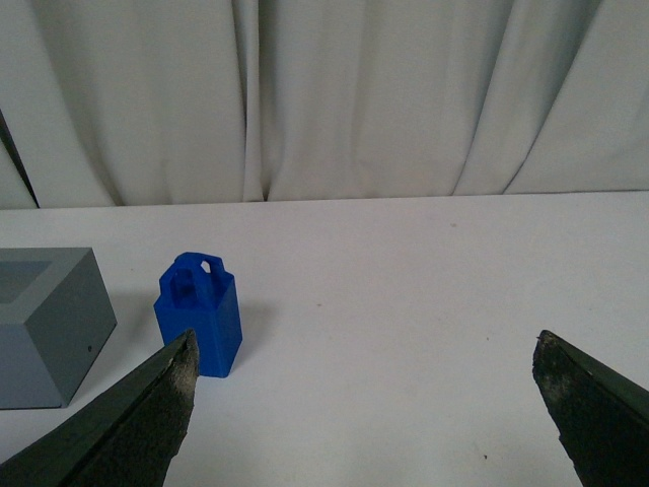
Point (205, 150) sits 56 centimeters from the camera.
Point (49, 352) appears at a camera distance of 27 centimeters.
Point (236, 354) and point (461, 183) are 44 centimeters apart.
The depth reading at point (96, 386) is 31 centimeters.
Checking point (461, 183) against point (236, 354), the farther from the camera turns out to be point (461, 183).
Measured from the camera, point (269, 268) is 46 centimeters away.
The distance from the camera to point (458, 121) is 56 centimeters.
